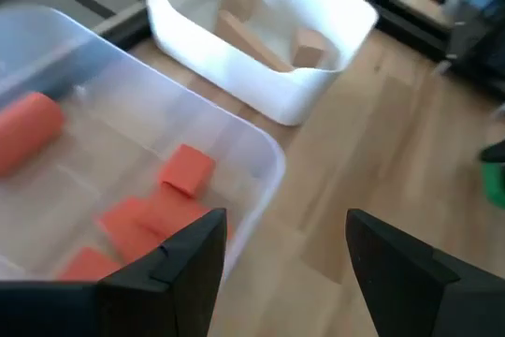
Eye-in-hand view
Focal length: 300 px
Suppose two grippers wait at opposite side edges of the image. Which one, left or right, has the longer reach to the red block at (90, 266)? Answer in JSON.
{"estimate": "right"}
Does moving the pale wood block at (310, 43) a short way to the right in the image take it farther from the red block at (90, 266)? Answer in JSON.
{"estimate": "yes"}
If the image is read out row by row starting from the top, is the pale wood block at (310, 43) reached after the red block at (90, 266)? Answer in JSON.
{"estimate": "no"}
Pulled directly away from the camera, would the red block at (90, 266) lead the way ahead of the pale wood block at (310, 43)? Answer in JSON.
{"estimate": "no"}
